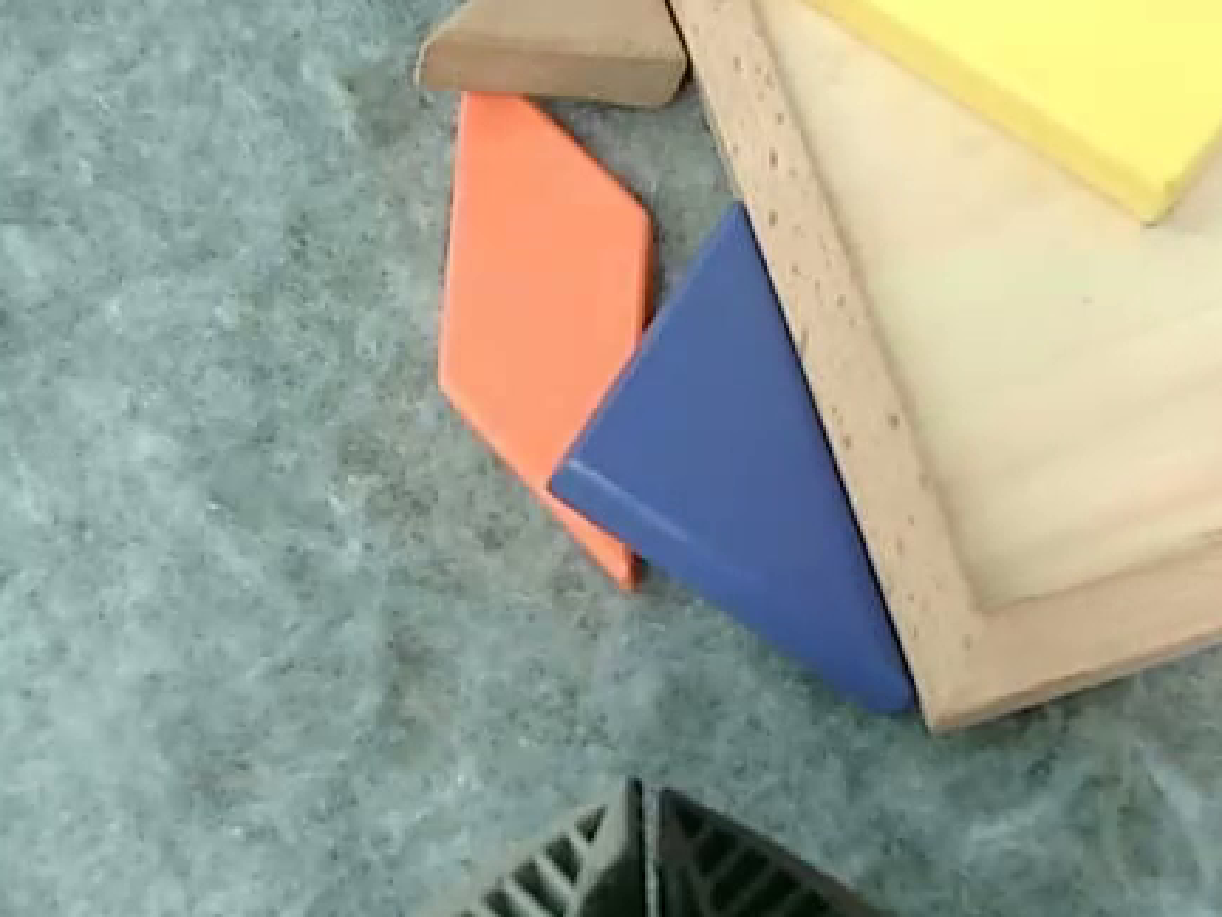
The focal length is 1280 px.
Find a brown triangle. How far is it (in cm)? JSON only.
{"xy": [561, 32], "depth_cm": 15.1}
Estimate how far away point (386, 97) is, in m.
0.156
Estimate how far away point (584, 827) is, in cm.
11.7
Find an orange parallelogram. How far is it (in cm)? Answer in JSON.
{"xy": [544, 318], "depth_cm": 14.8}
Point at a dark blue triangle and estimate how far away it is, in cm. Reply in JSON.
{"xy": [722, 459], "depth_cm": 13.5}
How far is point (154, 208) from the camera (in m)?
0.155
